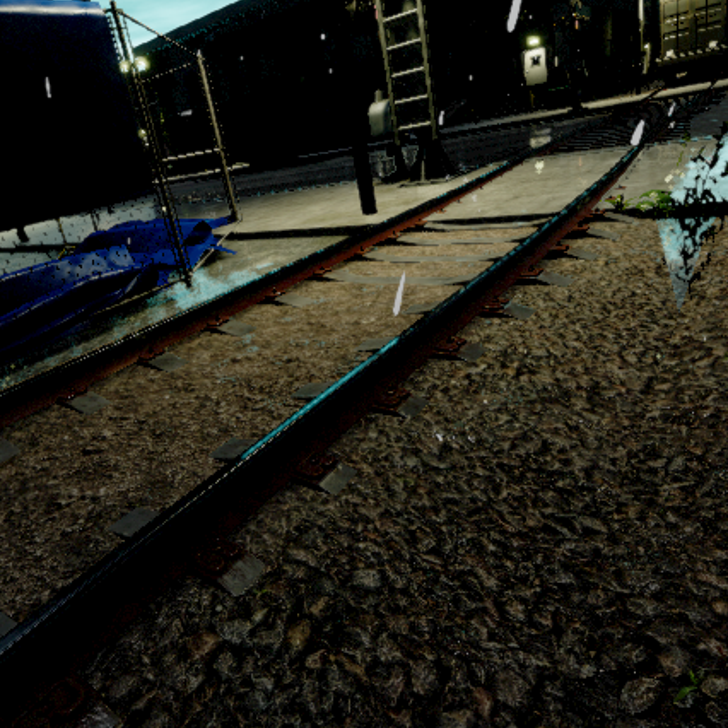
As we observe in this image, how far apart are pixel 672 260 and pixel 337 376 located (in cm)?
314

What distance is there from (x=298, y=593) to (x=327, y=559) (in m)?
0.16

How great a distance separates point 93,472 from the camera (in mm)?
2681

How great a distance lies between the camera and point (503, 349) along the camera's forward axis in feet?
10.8

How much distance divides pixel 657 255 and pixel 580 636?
3.99 metres

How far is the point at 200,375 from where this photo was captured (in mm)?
3635

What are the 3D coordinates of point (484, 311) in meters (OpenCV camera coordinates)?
(0.80, -0.37, 3.80)

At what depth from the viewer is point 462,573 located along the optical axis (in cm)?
191

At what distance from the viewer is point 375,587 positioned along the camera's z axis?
1862 mm

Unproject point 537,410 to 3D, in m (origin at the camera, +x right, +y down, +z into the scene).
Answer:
(0.81, 0.21, 2.74)

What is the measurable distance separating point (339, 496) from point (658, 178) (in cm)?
686

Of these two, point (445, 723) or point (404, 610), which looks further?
point (404, 610)

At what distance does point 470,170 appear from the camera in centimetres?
1146

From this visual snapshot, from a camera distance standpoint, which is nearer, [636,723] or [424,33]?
[636,723]

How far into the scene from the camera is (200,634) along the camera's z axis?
1.71 metres

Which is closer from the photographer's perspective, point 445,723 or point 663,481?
point 445,723

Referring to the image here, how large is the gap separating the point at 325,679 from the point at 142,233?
8933mm

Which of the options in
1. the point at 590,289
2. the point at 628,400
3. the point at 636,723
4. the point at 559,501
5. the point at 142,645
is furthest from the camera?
the point at 590,289

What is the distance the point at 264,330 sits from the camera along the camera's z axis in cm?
430

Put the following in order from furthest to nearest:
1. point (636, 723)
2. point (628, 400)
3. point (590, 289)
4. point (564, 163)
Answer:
1. point (564, 163)
2. point (590, 289)
3. point (628, 400)
4. point (636, 723)

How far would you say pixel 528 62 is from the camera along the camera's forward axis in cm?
4038

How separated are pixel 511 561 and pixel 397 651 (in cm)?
52

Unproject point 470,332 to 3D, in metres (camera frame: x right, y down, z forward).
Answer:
(0.67, -0.22, 3.59)
